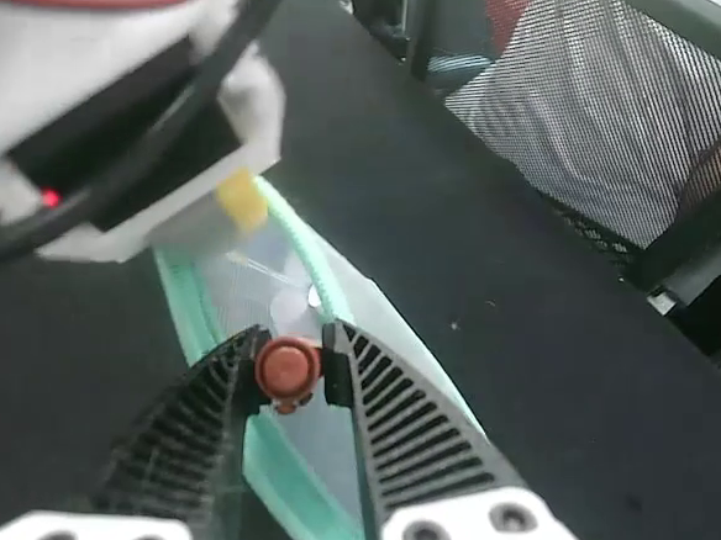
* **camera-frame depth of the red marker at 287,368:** 12.0 cm
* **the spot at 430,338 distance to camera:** 32.9 cm
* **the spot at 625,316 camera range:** 40.5 cm
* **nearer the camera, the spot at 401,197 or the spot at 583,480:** the spot at 583,480
